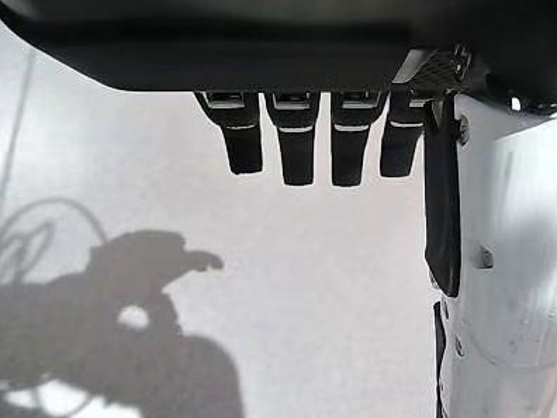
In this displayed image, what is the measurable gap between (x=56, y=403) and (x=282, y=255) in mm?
288

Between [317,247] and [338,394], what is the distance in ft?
0.62

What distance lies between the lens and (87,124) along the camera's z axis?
1.908 ft

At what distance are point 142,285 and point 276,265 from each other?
0.529 feet

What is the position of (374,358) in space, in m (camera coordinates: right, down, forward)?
(0.128, 0.198, 0.593)

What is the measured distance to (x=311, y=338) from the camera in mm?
578

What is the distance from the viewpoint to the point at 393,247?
645 millimetres

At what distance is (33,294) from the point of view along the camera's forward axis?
50.7 centimetres

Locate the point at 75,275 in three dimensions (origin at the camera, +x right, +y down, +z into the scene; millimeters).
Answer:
(-219, 72, 524)

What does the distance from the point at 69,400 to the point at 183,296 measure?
0.15 m

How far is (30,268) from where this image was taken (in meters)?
0.51

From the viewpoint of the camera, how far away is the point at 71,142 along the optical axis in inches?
22.39

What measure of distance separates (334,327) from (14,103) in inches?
18.40

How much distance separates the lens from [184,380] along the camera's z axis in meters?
0.52

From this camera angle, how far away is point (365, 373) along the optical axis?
0.58 meters

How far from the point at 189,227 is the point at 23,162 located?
0.19 metres

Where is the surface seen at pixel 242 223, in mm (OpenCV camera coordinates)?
(-46, 18, 599)

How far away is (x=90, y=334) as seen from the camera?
510mm
